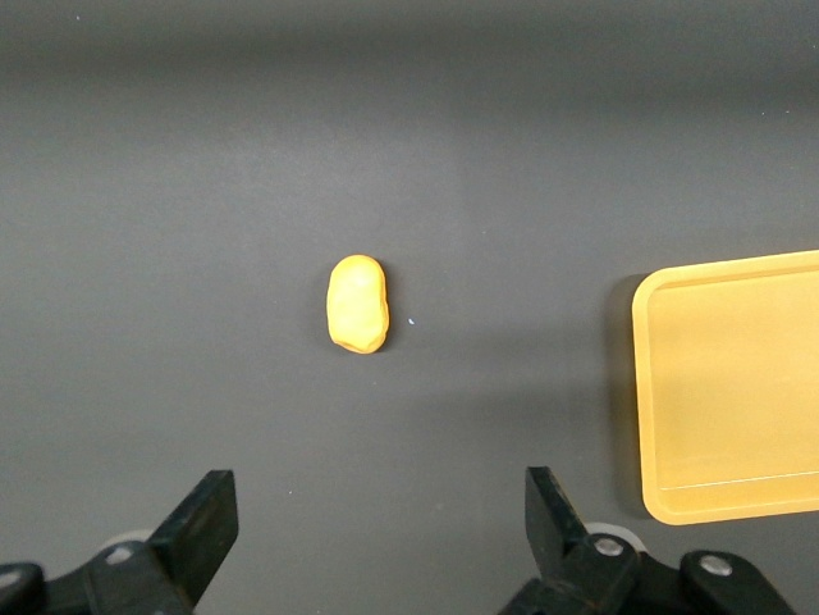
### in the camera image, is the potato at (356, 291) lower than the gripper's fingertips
No.

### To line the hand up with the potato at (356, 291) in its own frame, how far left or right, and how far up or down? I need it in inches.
Shift 1.6 in left and 2.2 in up.

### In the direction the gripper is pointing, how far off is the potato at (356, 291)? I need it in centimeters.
28.7 cm.

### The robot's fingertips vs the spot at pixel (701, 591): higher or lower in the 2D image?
In the 2D image, the robot's fingertips appear higher than the spot at pixel (701, 591).

